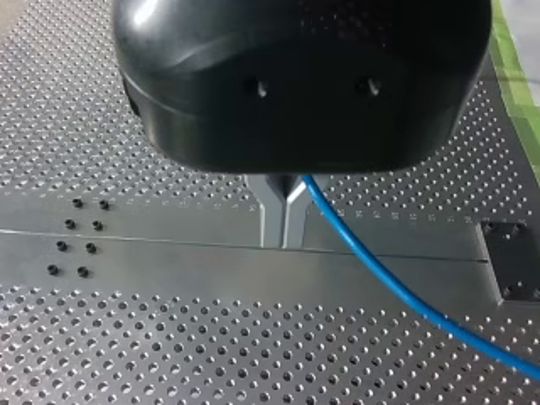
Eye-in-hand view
- Is the spot at pixel column 115, row 260 nearer than 33 cm to the camera or not? Return a boolean.
- False
- Compute the depth of the spot at pixel column 242, row 208 in camera coordinates. Answer in centimetres.
- About 57.7 cm
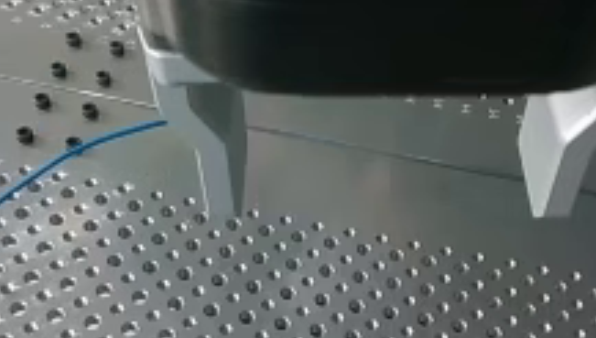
- Is the spot at pixel column 567, row 325 nearer than 80 cm to the camera or not? Return a boolean.
- True
- Compute the depth of the spot at pixel column 358, row 215 in camera coordinates. Answer in centimetres.
- About 51.5 cm
